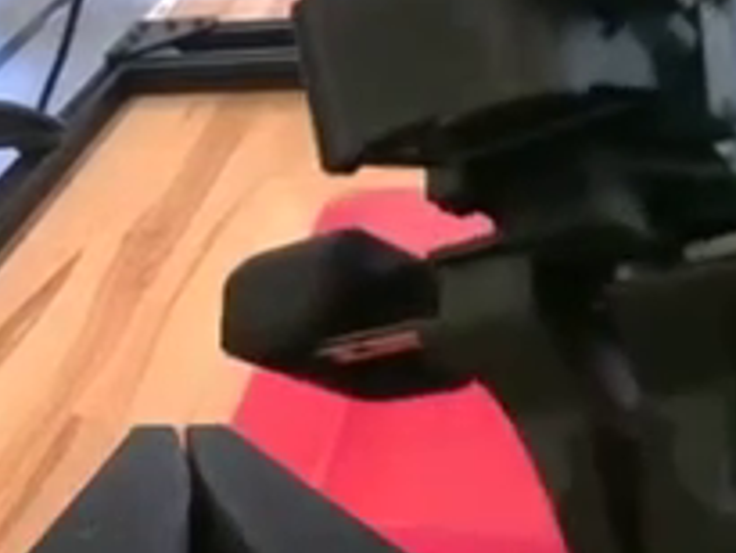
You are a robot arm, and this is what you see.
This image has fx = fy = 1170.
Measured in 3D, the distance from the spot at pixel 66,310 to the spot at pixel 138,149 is 6.8 inches.
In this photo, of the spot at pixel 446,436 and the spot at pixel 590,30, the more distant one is the spot at pixel 446,436.
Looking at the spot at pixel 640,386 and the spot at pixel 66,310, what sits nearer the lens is the spot at pixel 640,386.
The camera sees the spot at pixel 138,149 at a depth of 27.6 inches.
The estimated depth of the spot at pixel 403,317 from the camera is 10.3 inches.
